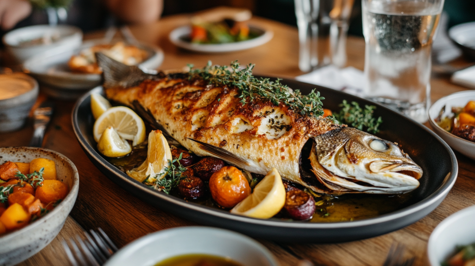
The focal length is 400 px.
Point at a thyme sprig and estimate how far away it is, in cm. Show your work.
Location: (259, 87)
Edge pixels: (188, 65), (322, 107)
Apparent size = √((322 − 188)² + (107 − 65)²) = 140 px
Physical size ≈ 17.0 cm
Depth = focal length × physical size ÷ apparent size = 400 × 17.0 ÷ 140 = 48.6 cm
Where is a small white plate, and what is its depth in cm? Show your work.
Location: (70, 80)
Edge pixels: (26, 72), (163, 57)
Apparent size = √((163 − 26)² + (72 − 57)²) = 138 px
Physical size ≈ 23.3 cm
Depth = focal length × physical size ÷ apparent size = 400 × 23.3 ÷ 138 = 67.5 cm
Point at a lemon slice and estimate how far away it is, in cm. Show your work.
Location: (263, 198)
Edge pixels: (244, 215), (281, 182)
Apparent size = √((281 − 244)² + (215 − 182)²) = 50 px
Physical size ≈ 4.6 cm
Depth = focal length × physical size ÷ apparent size = 400 × 4.6 ÷ 50 = 36.8 cm
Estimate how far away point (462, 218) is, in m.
0.319
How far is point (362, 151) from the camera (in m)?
0.409
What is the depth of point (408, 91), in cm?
56.0
